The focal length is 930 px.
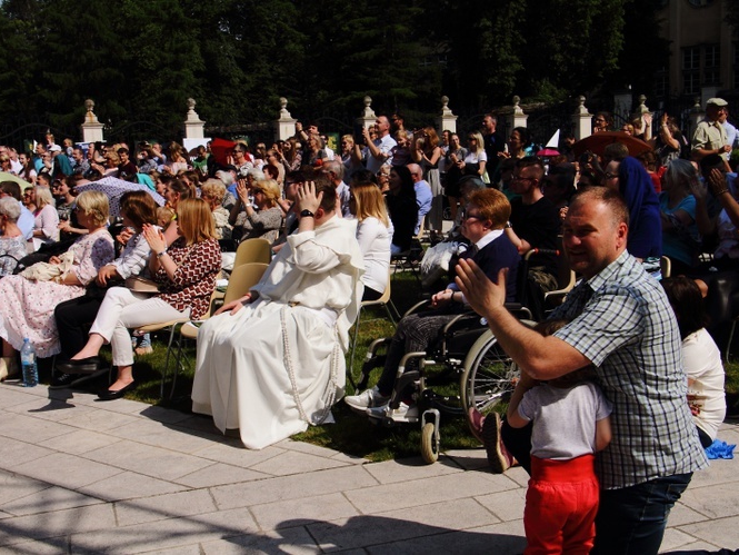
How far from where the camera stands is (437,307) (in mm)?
6232

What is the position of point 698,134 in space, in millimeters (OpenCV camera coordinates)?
(4504, -1963, 12786)

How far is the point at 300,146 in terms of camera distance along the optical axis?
17018 millimetres

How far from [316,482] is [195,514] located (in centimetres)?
73

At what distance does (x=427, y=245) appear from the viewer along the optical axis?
12768 millimetres

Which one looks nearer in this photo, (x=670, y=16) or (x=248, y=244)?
(x=248, y=244)

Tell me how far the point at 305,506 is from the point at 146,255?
3.46 meters

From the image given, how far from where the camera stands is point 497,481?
5.14 m

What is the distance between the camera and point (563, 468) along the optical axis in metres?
3.14

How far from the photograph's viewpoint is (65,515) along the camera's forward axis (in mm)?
4923

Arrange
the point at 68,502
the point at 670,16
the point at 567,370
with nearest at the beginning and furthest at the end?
1. the point at 567,370
2. the point at 68,502
3. the point at 670,16

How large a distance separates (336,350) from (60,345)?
8.47 feet

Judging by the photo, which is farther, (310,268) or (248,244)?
(248,244)

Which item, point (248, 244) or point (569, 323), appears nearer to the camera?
point (569, 323)

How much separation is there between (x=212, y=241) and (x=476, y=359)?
2.87 meters

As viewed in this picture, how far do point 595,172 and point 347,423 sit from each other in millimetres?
4416

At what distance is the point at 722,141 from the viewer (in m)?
12.7

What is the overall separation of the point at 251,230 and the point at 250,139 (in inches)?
800

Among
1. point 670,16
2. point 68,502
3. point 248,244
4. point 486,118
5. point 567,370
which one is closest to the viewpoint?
point 567,370

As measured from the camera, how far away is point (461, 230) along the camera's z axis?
6.27m

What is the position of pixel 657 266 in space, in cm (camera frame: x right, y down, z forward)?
(219, -8, 709)

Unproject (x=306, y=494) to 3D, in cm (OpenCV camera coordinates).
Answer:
(-34, 118, 506)

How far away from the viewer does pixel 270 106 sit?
52315 millimetres
